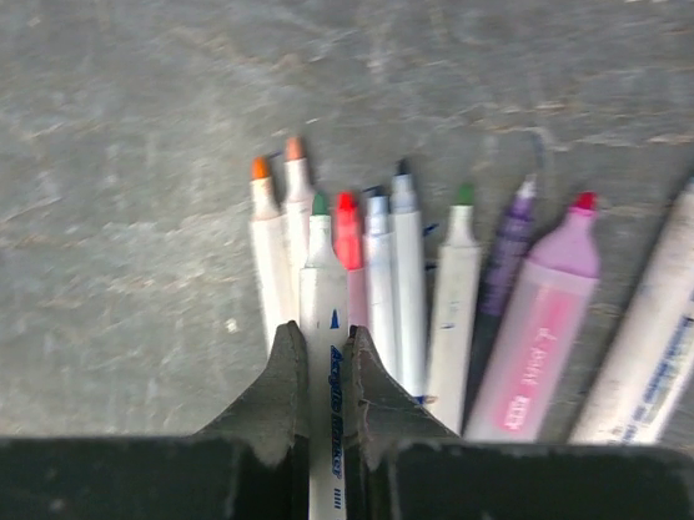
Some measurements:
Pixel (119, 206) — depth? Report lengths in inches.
~7.9 inches
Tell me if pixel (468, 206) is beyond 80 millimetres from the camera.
yes
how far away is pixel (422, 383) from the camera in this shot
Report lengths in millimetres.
~192 millimetres
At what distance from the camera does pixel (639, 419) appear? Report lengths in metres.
~0.182 metres
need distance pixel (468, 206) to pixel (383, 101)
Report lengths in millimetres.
~44 millimetres
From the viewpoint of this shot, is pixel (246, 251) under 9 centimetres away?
no
